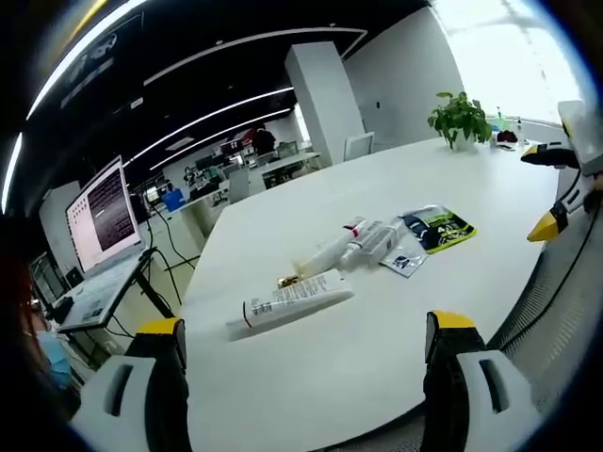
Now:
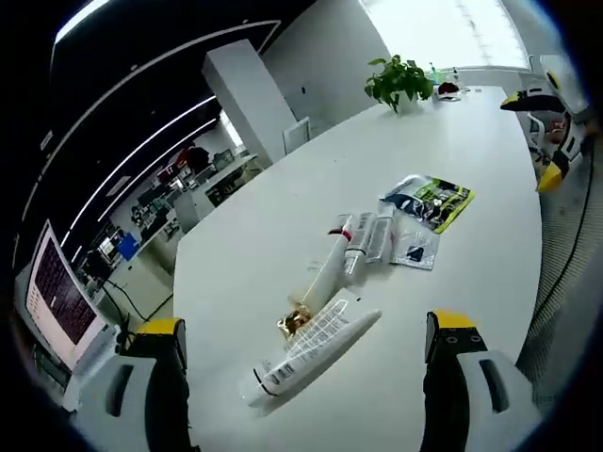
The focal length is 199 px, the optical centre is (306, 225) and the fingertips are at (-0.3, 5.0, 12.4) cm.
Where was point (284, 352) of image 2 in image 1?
[271, 295]
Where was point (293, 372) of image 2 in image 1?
[271, 310]
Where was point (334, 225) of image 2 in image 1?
[349, 223]
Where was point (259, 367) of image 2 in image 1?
[248, 301]
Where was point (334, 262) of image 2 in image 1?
[336, 248]
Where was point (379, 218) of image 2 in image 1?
[385, 227]
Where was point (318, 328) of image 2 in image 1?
[304, 288]
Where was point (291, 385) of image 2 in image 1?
[266, 321]
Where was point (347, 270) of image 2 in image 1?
[343, 256]
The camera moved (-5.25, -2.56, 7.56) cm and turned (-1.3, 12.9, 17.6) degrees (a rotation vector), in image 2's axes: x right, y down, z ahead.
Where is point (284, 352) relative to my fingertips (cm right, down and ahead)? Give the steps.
In image 1: (271, 295)
Lens distortion: too large to triangulate
Depth by eye ≈ 19.0 cm
Right of the camera ≈ -2.5 cm
Down from the camera ≈ 14.4 cm
From the fingertips = (right, down, depth) - fingertips = (-2.5, 14.4, 19.0) - (-0.3, 5.0, 12.4) = (-2.2, 9.4, 6.6) cm
Between the fingers? no
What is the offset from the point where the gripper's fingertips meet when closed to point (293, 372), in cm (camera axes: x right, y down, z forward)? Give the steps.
In image 1: (271, 310)
Lens distortion: too large to triangulate
Depth by eye ≈ 16.8 cm
Right of the camera ≈ -1.3 cm
Down from the camera ≈ 15.6 cm
From the fingertips = (right, down, depth) - fingertips = (-1.3, 15.6, 16.8) - (-0.3, 5.0, 12.4) = (-1.0, 10.6, 4.4) cm
Between the fingers? no
